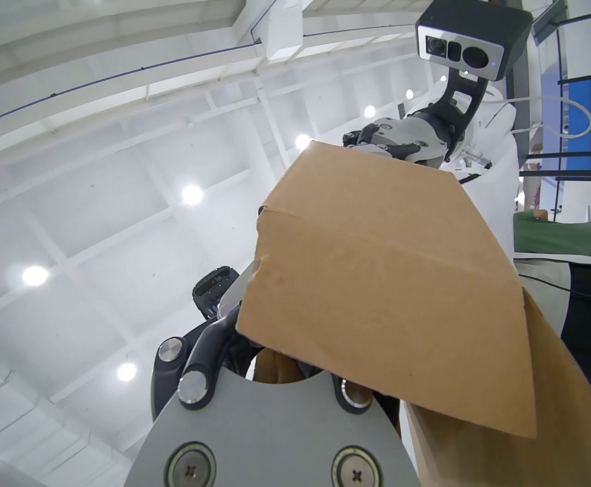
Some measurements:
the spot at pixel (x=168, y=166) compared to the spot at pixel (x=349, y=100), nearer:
spot at pixel (x=168, y=166)
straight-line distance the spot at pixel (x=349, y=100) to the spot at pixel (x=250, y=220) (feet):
8.6
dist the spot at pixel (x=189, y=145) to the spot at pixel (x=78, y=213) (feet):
5.2
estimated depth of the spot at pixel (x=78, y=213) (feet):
8.7
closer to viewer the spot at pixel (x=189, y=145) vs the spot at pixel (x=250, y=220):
spot at pixel (x=189, y=145)
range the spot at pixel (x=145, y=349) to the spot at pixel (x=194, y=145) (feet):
9.7
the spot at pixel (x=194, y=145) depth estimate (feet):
9.7
